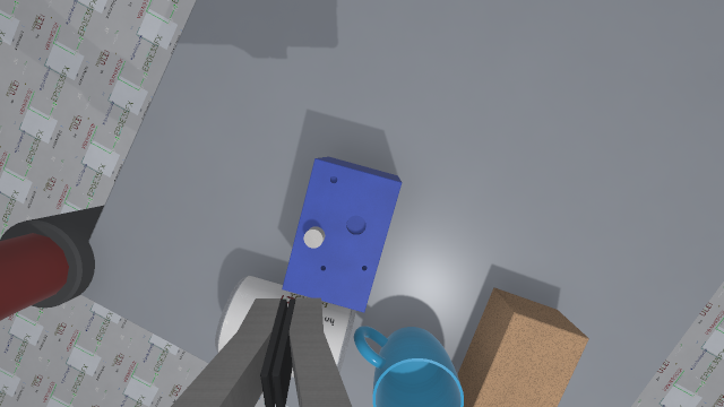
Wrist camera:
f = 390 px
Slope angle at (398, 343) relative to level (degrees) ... 86°
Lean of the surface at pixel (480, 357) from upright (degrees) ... 0°
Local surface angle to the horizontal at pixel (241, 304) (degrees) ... 42°
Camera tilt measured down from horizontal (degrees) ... 82°
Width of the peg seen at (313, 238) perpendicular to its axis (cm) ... 1.4 cm
